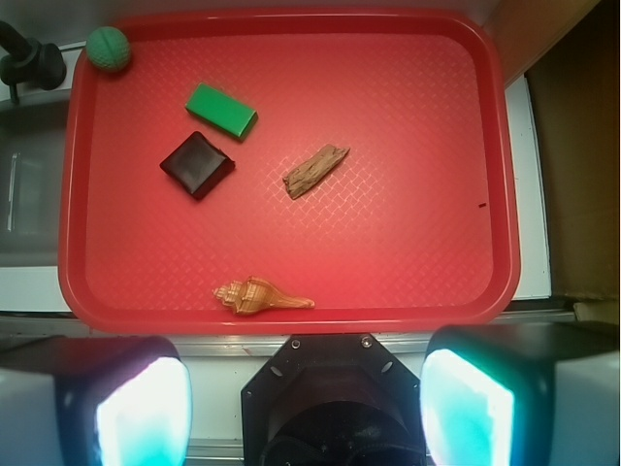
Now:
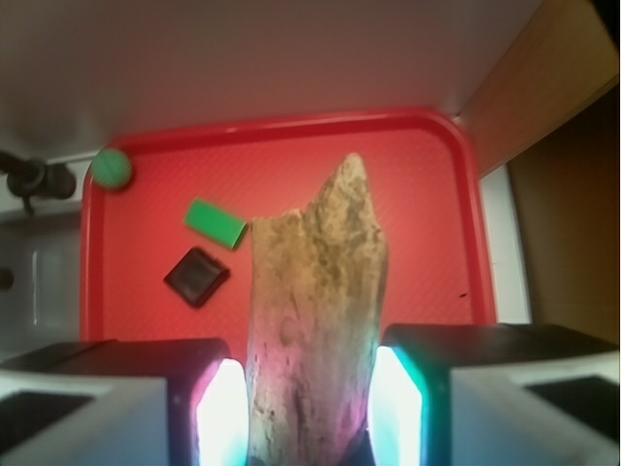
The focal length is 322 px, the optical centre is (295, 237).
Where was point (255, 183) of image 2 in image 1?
[267, 74]
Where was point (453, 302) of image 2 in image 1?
[472, 211]
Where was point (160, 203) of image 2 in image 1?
[160, 89]
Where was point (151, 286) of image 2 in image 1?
[145, 173]
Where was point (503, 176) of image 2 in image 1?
[523, 93]
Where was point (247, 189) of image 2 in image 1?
[258, 80]
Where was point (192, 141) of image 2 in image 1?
[201, 26]
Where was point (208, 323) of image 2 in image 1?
[205, 219]
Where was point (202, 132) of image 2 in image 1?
[212, 16]
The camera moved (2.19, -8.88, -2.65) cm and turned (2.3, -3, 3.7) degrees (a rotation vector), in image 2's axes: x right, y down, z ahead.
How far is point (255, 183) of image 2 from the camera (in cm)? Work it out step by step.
In image 1: (267, 74)
Lens distortion: small
With the camera's turn undone = (267, 74) rotated by (-2.3, 3, -3.7) degrees = (274, 92)
Parallax in y = 92 - 183 = -91 px
Pixels from centre = 92 - 237 = -145 px
Depth = (focal length × move down - pixels from centre × move ahead) / parallax = (322 × (-8.88) - (-145) × (-2.65)) / (-91) = (-2859.36 - 384.25) / (-91) = -3243.61 / (-91) = 35.6 cm
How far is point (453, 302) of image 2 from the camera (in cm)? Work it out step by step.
In image 1: (472, 211)
Lens distortion: small
With the camera's turn undone = (472, 211) rotated by (-2.3, 3, -3.7) degrees = (492, 211)
Parallax in y = 211 - 302 = -91 px
Pixels from centre = 211 - 237 = -26 px
Depth = (focal length × move down - pixels from centre × move ahead) / parallax = (322 × (-8.88) - (-26) × (-2.65)) / (-91) = (-2859.36 - 68.9) / (-91) = -2928.26 / (-91) = 32.2 cm
